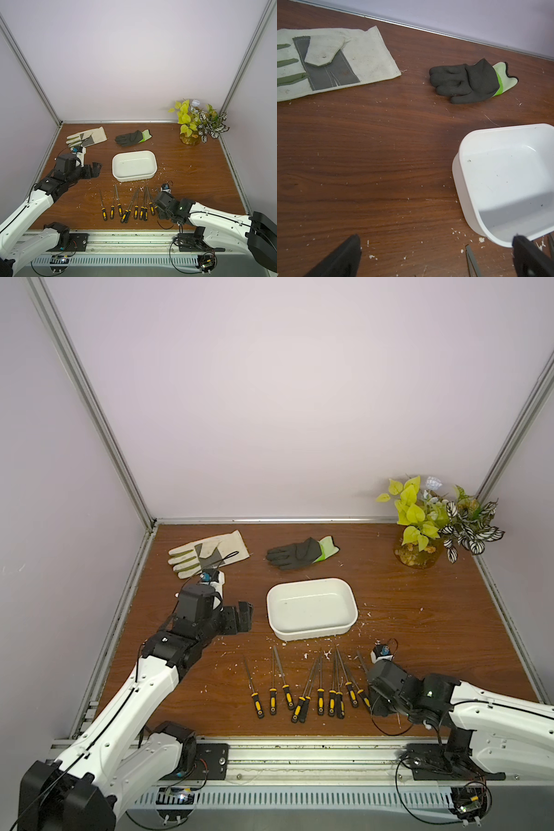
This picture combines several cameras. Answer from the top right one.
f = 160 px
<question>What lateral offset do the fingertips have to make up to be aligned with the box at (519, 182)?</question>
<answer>17.3 cm to the right</answer>
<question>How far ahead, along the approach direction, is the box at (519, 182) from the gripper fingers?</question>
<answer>around 19.1 cm</answer>
